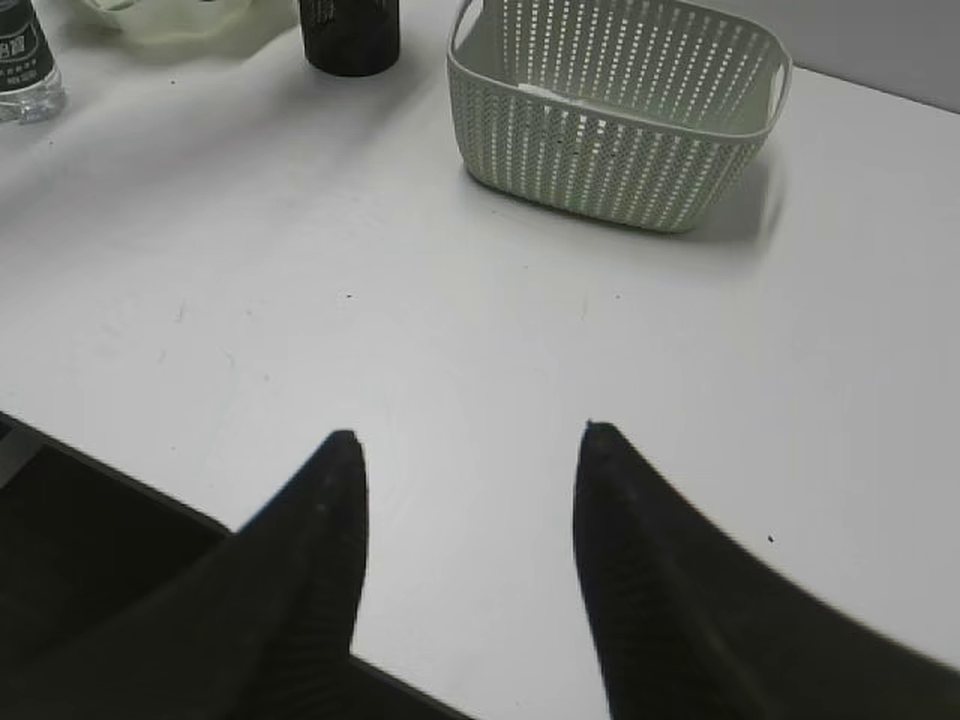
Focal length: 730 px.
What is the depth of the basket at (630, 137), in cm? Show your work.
True size ≈ 19.7 cm
Edge pixels: (452, 117), (779, 117)
Size in pixels = 779 - 452 = 327 px
Distance = focal length · true size / size in pixels = 730 · 19.7 / 327 = 44.0 cm
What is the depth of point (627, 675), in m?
0.093
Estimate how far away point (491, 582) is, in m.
0.341
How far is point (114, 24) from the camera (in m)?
0.570
